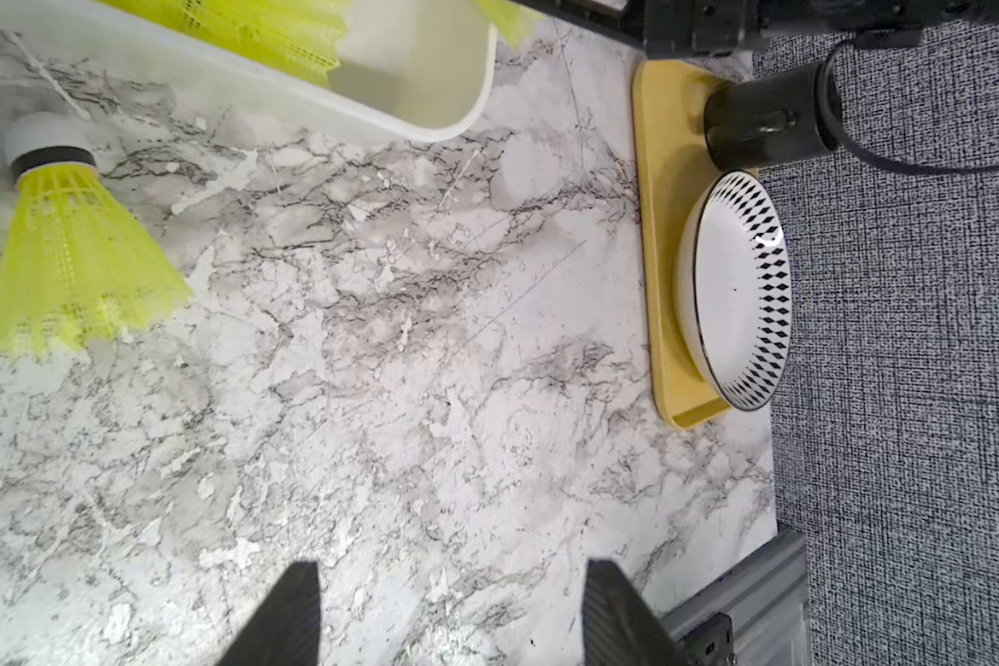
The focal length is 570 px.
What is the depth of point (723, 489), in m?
0.556
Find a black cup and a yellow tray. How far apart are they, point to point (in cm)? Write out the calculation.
Black cup: at (763, 122), depth ~ 52.2 cm
Yellow tray: at (673, 90), depth ~ 52.6 cm
Offset across the image ~ 8.5 cm
Depth offset = 52.6 - 52.2 = 0.4 cm
Distance = sqrt(offset across the image**2 + depth offset**2) = sqrt(8.5**2 + 0.4**2) = 8.5 cm
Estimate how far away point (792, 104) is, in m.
0.507
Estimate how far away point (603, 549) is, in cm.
42.8
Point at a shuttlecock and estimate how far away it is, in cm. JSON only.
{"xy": [92, 283], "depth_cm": 19.7}
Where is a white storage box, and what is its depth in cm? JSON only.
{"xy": [411, 84], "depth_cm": 32.3}
